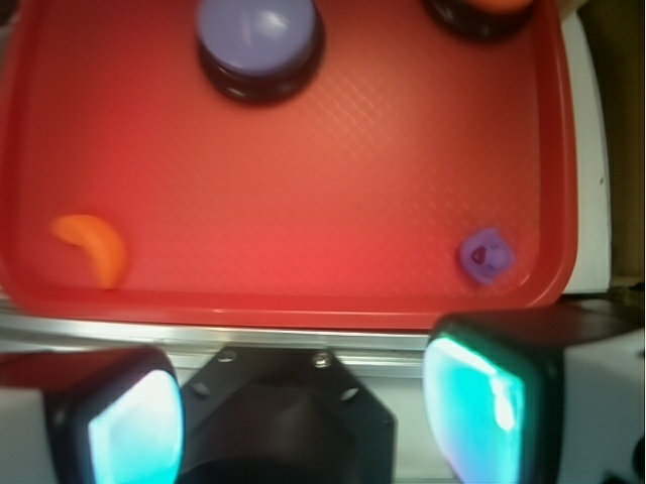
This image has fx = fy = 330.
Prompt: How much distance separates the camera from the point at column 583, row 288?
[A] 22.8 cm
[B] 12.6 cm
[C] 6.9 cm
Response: A

